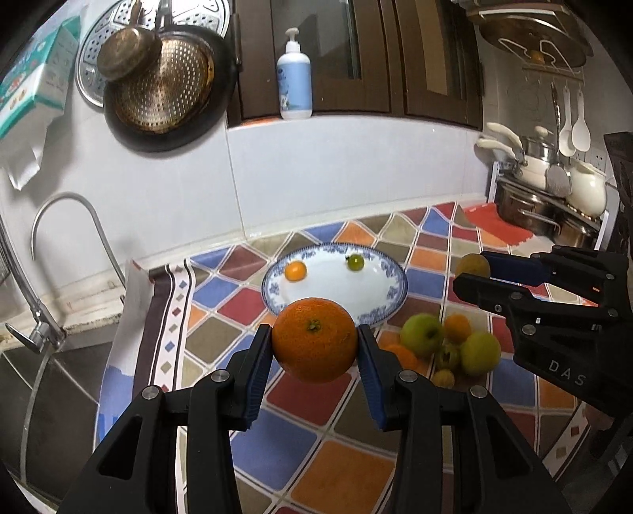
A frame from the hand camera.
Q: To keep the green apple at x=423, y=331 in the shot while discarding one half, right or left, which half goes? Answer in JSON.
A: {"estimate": "left"}
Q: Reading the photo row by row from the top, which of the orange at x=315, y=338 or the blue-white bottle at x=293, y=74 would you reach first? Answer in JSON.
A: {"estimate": "the blue-white bottle"}
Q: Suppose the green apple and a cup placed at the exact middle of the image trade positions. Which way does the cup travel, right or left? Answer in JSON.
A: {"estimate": "right"}
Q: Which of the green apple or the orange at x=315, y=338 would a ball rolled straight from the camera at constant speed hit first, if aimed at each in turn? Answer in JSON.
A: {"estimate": "the orange"}
